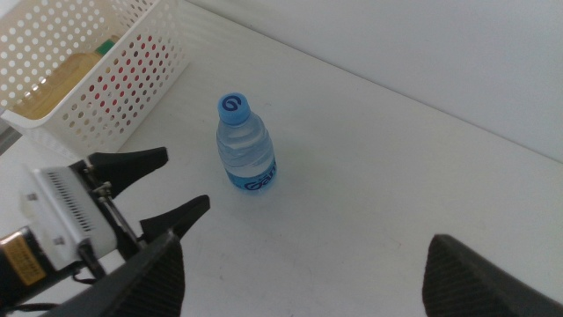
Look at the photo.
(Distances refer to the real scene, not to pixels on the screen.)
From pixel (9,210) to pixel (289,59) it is 454 millimetres.
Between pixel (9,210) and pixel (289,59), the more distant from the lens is pixel (289,59).
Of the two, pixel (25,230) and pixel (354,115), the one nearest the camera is pixel (25,230).
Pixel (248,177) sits 480 millimetres from the camera.
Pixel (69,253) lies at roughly 287 millimetres from the camera.
